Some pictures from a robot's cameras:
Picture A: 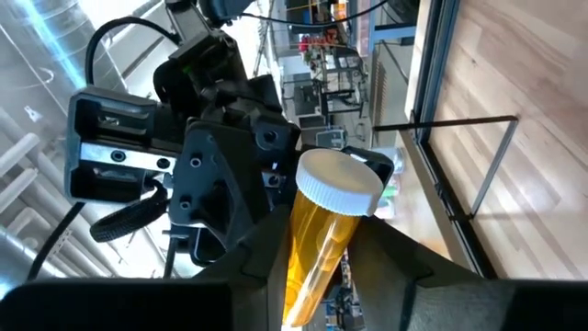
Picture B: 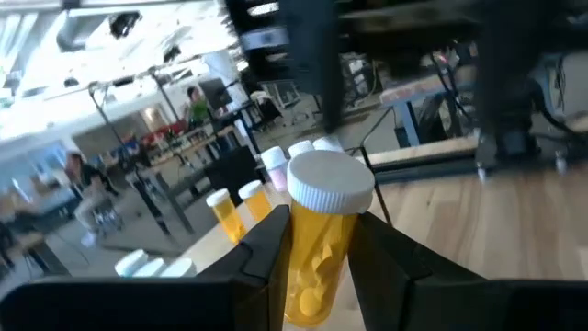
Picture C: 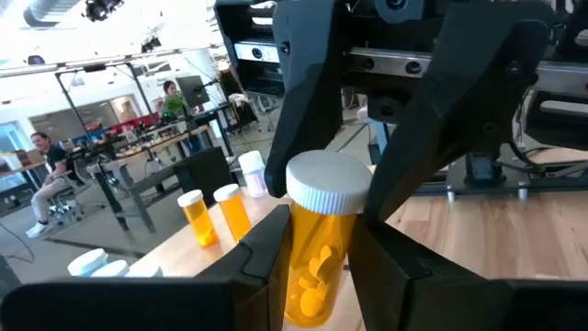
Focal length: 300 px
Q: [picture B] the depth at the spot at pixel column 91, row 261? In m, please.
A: about 3.357 metres
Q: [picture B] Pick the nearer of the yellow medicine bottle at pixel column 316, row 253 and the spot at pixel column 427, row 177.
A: the yellow medicine bottle at pixel column 316, row 253
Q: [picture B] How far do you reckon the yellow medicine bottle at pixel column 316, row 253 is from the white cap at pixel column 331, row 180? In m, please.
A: about 0.023 metres
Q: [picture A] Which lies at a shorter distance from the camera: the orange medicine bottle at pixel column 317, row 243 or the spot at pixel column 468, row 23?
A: the orange medicine bottle at pixel column 317, row 243
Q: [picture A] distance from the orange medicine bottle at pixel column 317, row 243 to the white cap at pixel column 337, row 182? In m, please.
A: about 0.021 metres
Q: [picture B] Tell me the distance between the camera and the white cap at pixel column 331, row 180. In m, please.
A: about 0.088 metres
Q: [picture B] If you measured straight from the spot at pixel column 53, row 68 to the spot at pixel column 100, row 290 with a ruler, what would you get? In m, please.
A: about 5.000 metres
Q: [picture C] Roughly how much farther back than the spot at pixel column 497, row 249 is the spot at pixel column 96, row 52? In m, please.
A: about 3.674 metres
